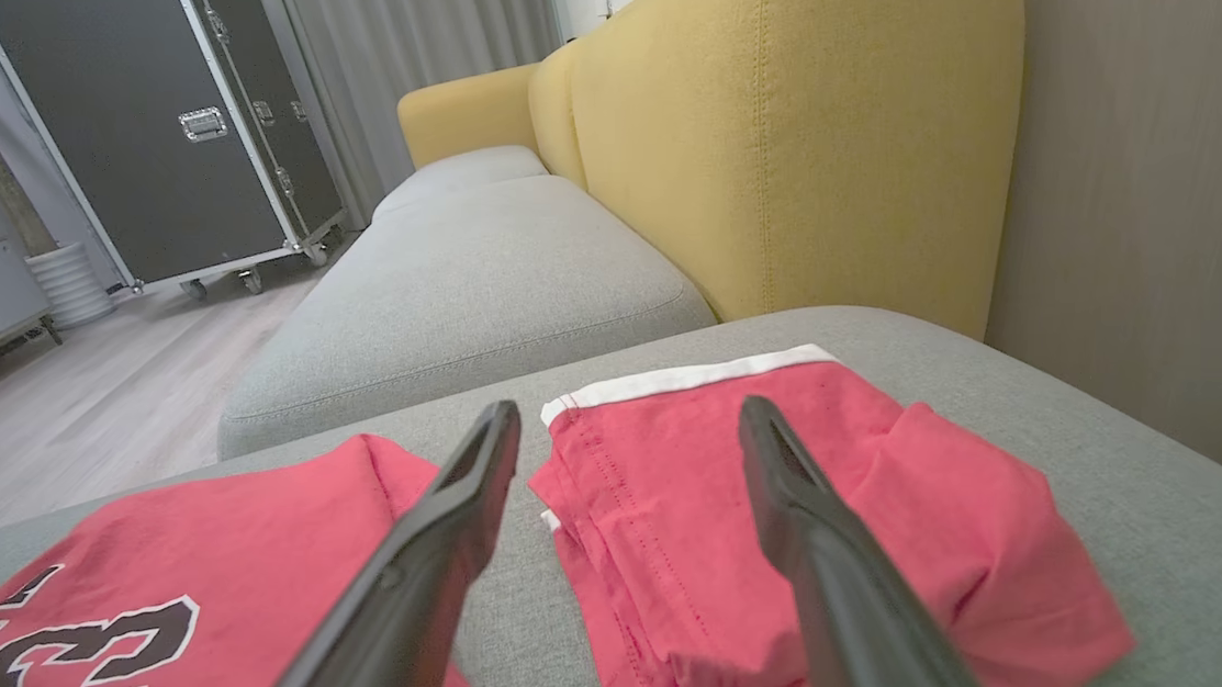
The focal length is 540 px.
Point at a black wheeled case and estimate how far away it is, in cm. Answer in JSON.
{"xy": [139, 109], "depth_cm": 196.3}
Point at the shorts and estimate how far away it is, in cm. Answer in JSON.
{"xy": [704, 526], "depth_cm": 19.6}
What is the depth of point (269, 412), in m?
0.55
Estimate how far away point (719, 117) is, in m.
0.53
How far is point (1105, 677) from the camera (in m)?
0.16
